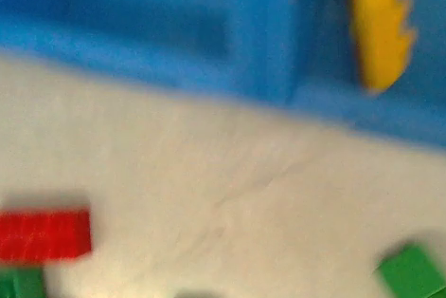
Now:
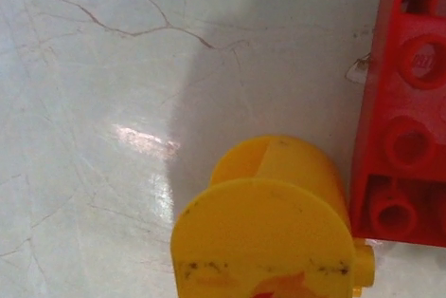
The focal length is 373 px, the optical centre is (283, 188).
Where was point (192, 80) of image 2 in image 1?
out of view
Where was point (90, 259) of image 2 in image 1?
out of view
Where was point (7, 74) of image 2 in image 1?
out of view
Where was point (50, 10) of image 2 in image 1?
out of view
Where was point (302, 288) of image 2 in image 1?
out of view
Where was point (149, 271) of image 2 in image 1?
out of view
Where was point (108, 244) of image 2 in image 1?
out of view
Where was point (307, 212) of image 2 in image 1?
out of view
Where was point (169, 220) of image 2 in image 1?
out of view
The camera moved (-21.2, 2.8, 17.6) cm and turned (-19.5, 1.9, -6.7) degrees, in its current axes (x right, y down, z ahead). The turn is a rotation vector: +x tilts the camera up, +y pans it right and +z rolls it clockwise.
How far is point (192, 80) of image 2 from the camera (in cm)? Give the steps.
In image 1: out of view, so can't triangulate
Estimated depth: about 9.4 cm
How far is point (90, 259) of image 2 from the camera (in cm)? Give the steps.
In image 1: out of view, so can't triangulate
Estimated depth: about 11.9 cm
